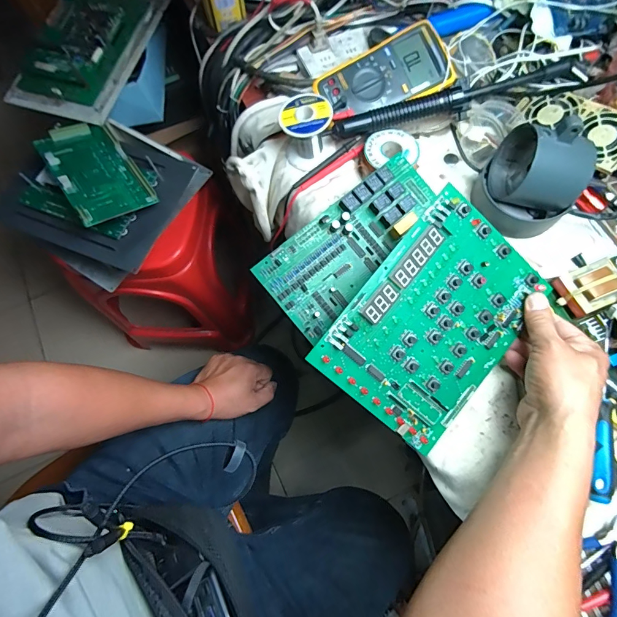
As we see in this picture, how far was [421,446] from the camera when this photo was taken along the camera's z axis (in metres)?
0.368

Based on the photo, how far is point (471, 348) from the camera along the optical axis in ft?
1.222

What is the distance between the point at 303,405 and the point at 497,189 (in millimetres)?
758

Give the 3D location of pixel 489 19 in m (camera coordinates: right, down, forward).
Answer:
(0.251, -0.400, 0.514)

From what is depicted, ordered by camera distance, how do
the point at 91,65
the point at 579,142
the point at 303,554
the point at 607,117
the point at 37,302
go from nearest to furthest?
the point at 579,142 < the point at 607,117 < the point at 303,554 < the point at 91,65 < the point at 37,302

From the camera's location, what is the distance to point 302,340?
1089mm

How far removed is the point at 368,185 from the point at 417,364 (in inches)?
8.09

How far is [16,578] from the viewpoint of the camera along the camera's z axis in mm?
260

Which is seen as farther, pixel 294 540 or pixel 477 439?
pixel 294 540

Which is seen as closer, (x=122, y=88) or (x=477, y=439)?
(x=477, y=439)

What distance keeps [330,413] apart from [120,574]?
2.409ft

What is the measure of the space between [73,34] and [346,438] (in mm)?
1043

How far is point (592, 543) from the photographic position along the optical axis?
1.101 feet

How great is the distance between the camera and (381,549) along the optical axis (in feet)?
1.742

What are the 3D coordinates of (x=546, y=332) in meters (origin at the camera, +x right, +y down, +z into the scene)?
(0.222, 0.023, 0.345)

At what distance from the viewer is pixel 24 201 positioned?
2.094ft

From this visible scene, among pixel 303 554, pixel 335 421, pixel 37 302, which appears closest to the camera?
pixel 303 554

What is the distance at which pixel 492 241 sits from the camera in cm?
36.6

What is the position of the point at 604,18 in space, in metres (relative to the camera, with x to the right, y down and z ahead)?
(0.369, -0.362, 0.463)

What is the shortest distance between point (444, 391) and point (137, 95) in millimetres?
746

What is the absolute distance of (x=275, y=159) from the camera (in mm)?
500

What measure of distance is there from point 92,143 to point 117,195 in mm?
121

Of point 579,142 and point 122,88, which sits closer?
point 579,142
